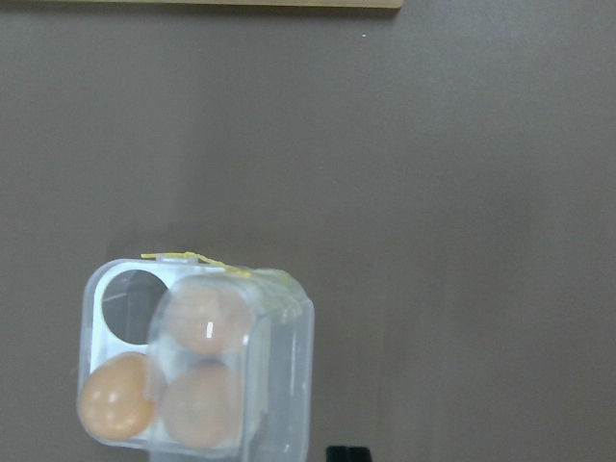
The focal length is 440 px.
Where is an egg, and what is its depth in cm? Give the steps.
Position in the image: (114, 409)
Endpoints: (108, 360), (121, 439)
Span in the image = √((121 − 108)² + (439 − 360)²) = 80 px
Physical span ≈ 3.9 cm
Depth = focal length × physical span / span in the image = 440 × 3.9 / 80 = 21.4 cm
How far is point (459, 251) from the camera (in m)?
0.260
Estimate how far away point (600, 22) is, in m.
0.254
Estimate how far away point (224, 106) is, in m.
0.281
